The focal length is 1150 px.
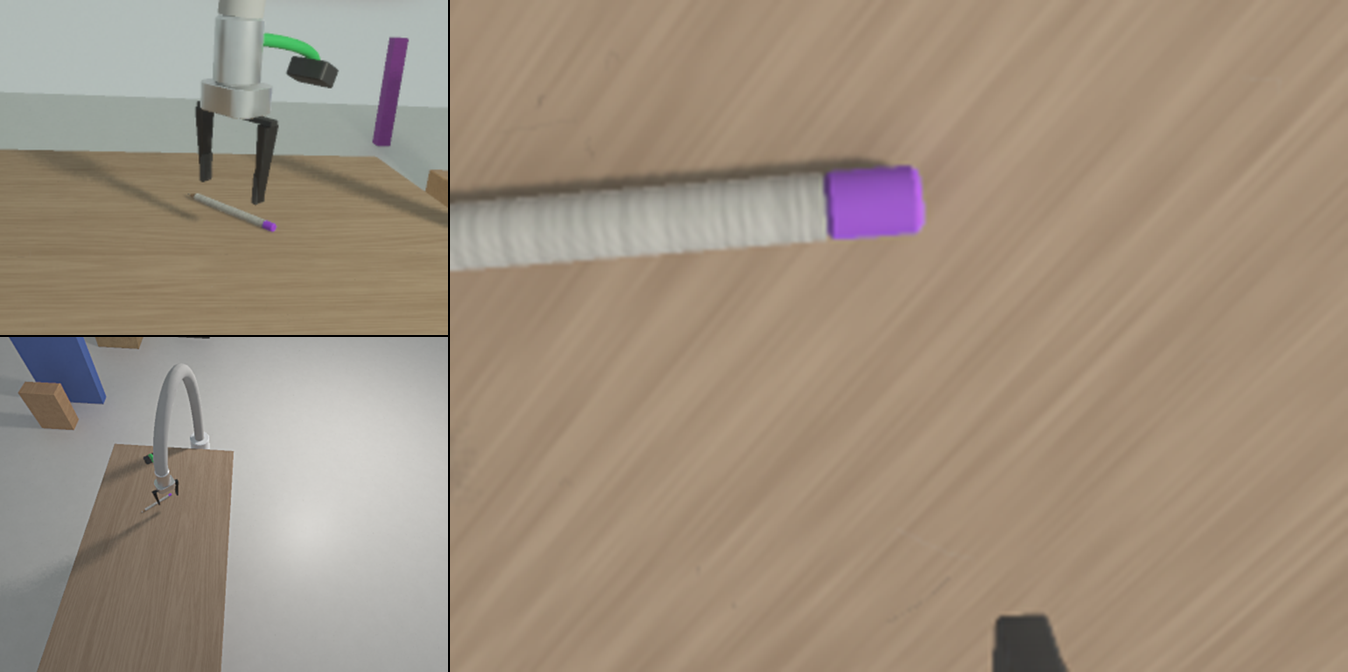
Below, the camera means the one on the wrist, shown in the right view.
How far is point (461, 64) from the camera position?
0.519 feet

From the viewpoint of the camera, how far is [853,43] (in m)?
0.163

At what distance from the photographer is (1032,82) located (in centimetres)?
16.9

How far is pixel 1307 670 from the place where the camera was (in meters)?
0.229

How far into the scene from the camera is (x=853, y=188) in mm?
165
